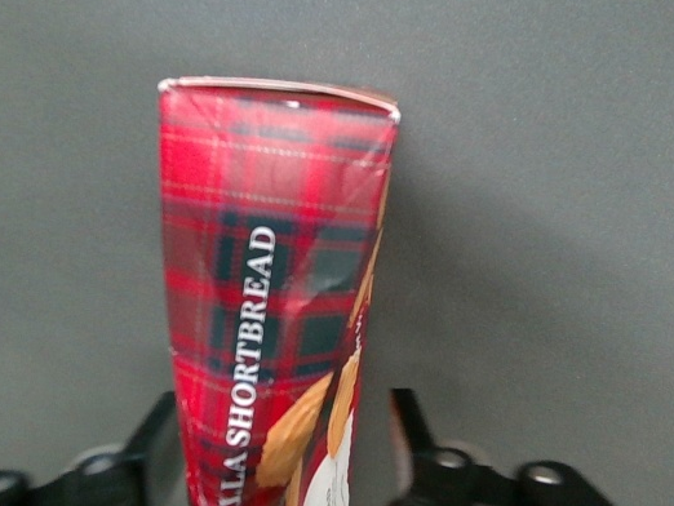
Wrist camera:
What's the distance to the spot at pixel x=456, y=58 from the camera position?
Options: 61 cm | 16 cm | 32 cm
16 cm
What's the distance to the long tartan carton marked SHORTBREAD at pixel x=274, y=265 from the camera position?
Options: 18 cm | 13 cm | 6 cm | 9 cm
9 cm
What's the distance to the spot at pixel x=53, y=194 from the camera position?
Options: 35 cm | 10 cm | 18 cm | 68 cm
18 cm
